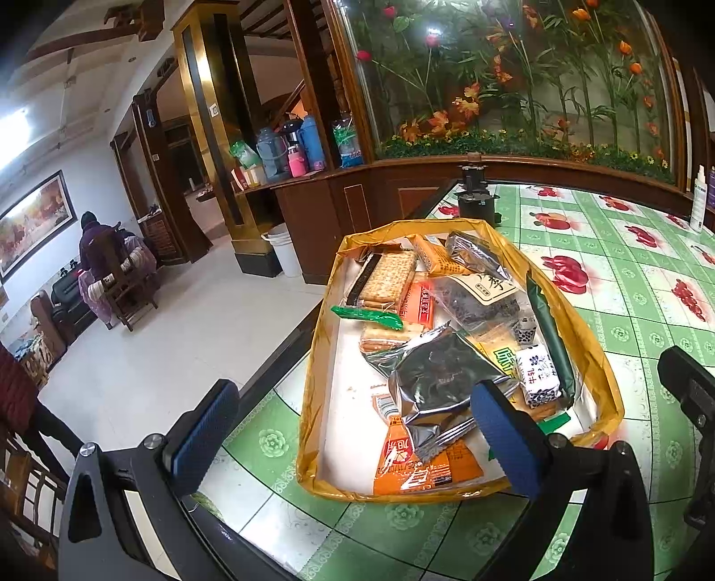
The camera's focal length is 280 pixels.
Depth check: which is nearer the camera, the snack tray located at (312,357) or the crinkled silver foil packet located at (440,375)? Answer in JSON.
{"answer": "crinkled silver foil packet"}
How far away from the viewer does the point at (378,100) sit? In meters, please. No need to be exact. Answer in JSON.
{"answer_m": 1.19}
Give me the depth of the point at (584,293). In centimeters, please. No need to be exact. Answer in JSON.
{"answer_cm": 22}
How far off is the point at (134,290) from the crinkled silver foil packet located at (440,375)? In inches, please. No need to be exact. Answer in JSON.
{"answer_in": 130}
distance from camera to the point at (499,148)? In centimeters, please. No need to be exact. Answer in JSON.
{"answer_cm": 105}
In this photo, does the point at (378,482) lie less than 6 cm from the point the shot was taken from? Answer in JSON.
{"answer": false}
